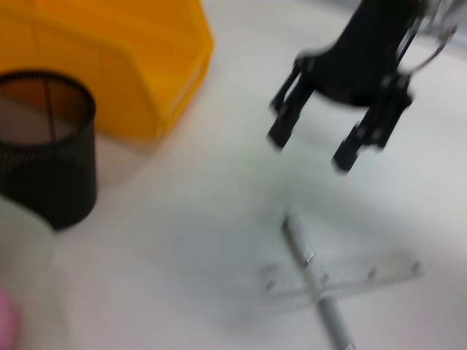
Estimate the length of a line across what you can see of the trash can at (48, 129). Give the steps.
Real size ≈ 11.2 cm
Opposite edges: (48, 72), (48, 220)
Apparent size = 220 − 72 = 148 px
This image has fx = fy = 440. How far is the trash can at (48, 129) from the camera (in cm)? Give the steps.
Distance from the camera = focal length × real size ÷ apparent size = 440 × 11.2 ÷ 148 = 33.3 cm
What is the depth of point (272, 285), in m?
0.346
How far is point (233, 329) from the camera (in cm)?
33.3
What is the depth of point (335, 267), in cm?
37.8
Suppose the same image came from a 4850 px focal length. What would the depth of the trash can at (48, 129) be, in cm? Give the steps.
Distance from the camera = focal length × real size ÷ apparent size = 4850 × 11.2 ÷ 148 = 367.0 cm
